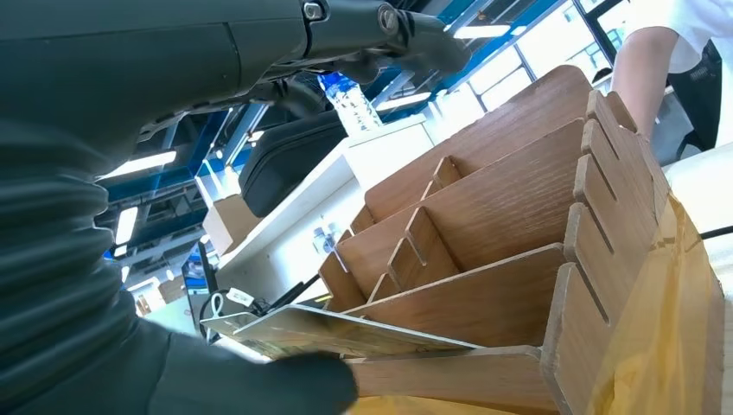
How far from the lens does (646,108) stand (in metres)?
0.564
